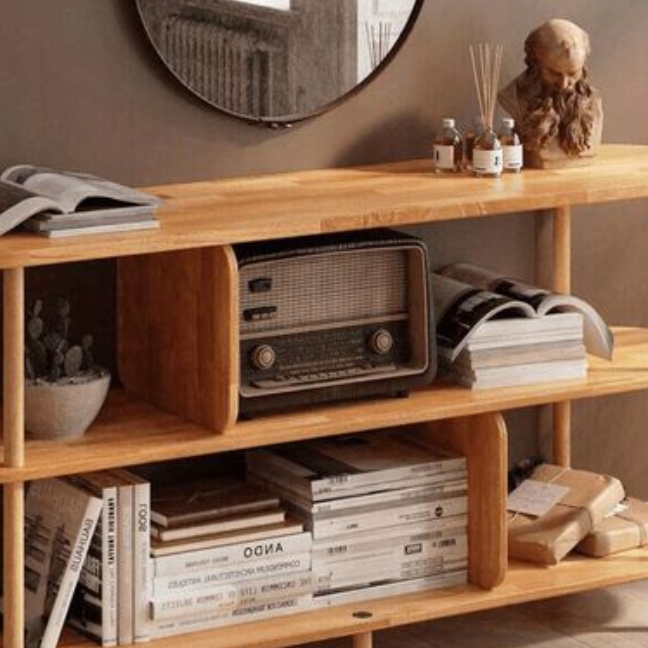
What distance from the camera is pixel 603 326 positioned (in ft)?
19.7

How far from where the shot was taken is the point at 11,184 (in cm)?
523

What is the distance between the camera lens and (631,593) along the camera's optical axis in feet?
21.2

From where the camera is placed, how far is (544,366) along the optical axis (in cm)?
585

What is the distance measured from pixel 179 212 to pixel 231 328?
0.22 meters

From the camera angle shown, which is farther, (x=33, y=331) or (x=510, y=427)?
(x=510, y=427)

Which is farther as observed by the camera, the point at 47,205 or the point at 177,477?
the point at 177,477

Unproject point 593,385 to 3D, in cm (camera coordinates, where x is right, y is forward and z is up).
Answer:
(44, 588, -10)

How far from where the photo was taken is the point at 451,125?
19.3 feet

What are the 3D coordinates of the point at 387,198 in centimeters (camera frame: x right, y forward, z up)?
(10, 556, 19)

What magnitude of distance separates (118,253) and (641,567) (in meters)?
1.40

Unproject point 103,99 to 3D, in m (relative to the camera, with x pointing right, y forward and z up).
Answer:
(-0.34, 5.63, 0.35)

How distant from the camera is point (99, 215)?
508 cm

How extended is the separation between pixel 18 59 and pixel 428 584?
111 cm

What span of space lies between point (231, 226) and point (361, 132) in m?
0.86

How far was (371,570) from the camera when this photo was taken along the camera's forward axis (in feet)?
18.9

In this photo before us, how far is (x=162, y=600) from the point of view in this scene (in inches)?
214

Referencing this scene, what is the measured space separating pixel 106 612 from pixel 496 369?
805 millimetres

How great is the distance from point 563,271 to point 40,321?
1.26 m

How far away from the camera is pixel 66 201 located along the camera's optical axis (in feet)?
16.6

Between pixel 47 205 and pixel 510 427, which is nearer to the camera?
pixel 47 205
